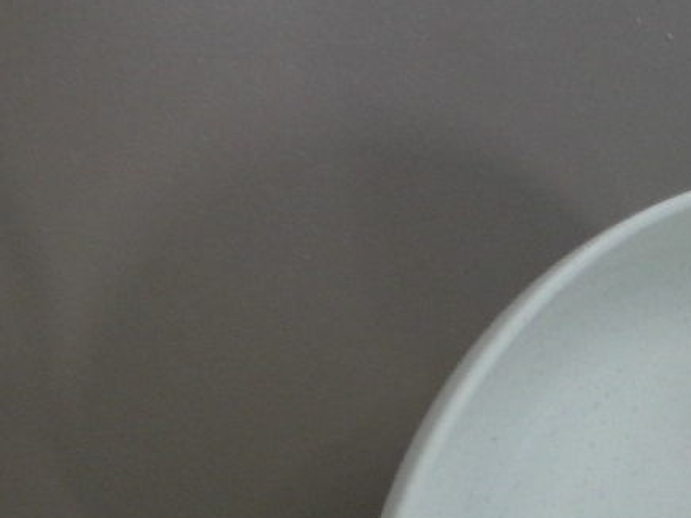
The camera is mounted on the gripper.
<question>Distance from camera to the surface at (545, 19) minus distance to the surface at (375, 479): what is it?
Options: 53 millimetres | 76 millimetres | 37 millimetres</question>
<answer>37 millimetres</answer>
<question>Which sits closer to the camera, the surface at (515, 377) or the surface at (493, 215), in this frame?
Options: the surface at (515, 377) | the surface at (493, 215)</question>
<answer>the surface at (515, 377)</answer>
<question>What's the distance from my viewpoint to the surface at (667, 30)?
Options: 134 millimetres | 1242 millimetres | 592 millimetres | 282 millimetres</question>
<answer>282 millimetres</answer>
<question>Please compare the surface at (580, 318) and the surface at (342, 83) and say which is nearer to the camera.
Options: the surface at (580, 318) | the surface at (342, 83)</question>
<answer>the surface at (580, 318)</answer>
<question>Please compute the straight-line distance between the surface at (342, 83) and the surface at (667, 30).
Options: 70 millimetres | 132 millimetres</question>
<answer>132 millimetres</answer>
